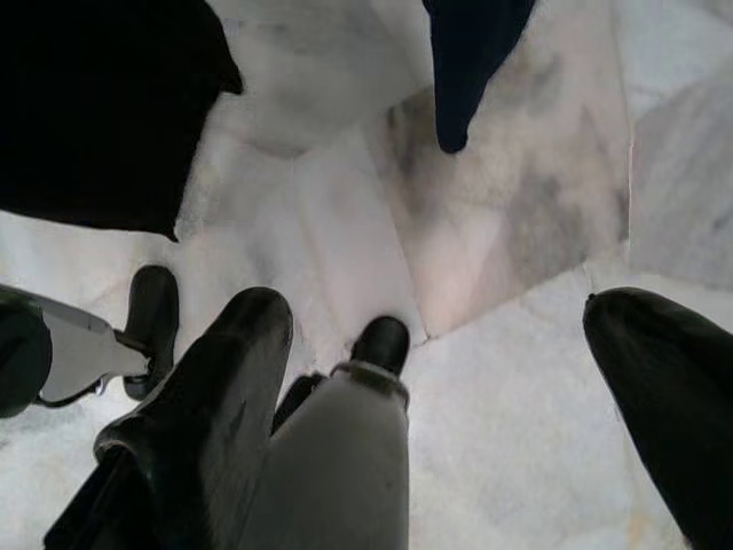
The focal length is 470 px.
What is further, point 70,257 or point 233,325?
point 70,257

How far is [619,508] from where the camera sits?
61.6 centimetres

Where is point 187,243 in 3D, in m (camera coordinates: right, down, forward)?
(-0.258, -0.036, 0.658)

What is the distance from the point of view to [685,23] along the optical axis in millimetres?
607

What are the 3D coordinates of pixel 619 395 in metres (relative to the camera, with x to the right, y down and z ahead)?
(0.050, 0.025, 0.091)

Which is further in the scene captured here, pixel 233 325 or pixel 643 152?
pixel 643 152

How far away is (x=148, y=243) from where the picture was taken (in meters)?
0.663

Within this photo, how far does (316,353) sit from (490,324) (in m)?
0.243

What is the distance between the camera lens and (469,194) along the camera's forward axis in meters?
0.626

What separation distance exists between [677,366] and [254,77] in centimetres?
67.2

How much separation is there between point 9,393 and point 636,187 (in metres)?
0.702

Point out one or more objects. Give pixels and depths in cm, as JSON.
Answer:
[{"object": "marble floor", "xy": [504, 230], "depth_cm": 62.3}]

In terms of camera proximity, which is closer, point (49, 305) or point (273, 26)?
point (49, 305)

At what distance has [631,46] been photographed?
2.005 feet

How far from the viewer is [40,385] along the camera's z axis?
14.02 inches

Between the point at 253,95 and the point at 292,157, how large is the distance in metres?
0.104

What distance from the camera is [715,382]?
66 millimetres

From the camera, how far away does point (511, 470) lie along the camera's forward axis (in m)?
0.626
